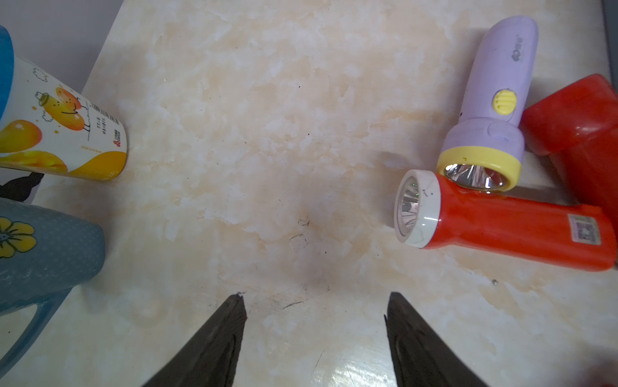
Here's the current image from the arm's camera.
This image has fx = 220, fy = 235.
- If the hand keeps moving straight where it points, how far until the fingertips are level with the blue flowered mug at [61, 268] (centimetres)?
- 5.5 cm
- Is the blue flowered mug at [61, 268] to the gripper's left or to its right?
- left
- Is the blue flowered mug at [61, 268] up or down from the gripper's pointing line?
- down
